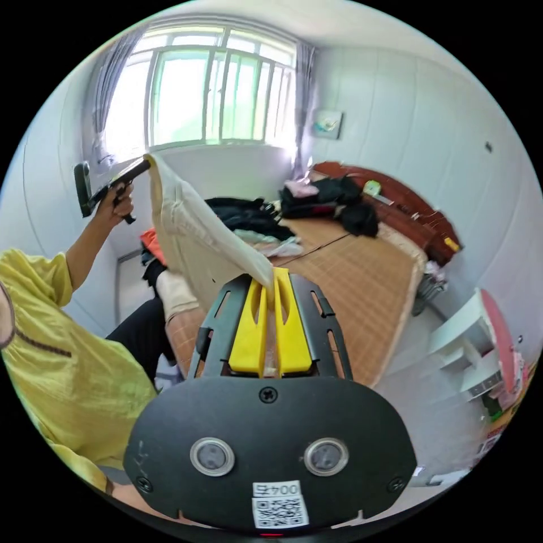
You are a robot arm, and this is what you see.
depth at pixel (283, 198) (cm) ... 136.3
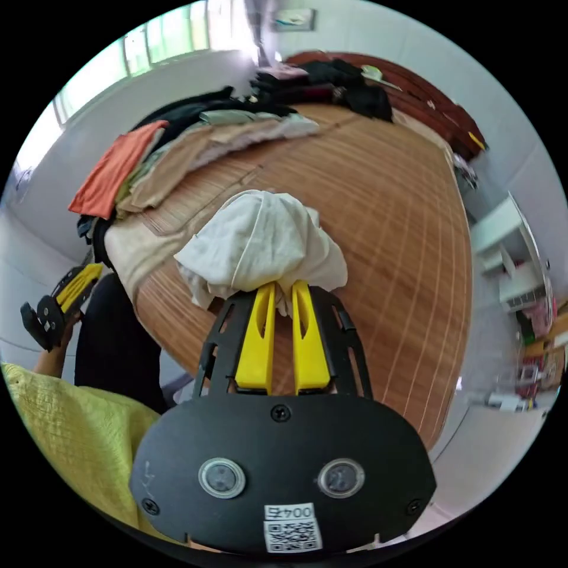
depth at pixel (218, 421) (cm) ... 4.1
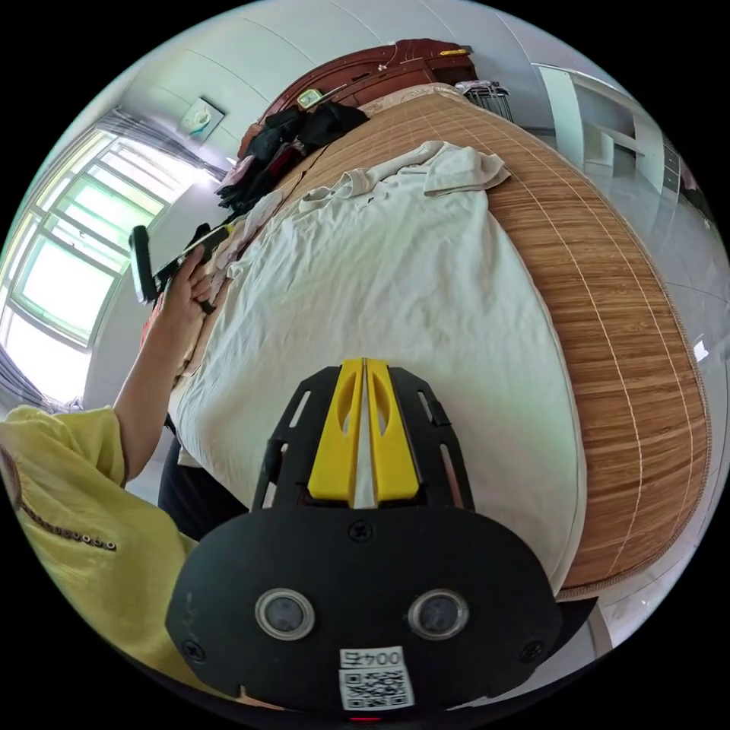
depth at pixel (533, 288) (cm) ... 12.1
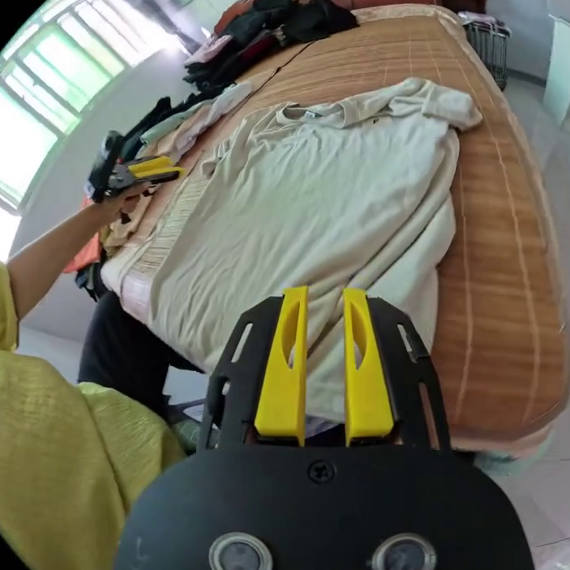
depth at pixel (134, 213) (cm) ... 66.0
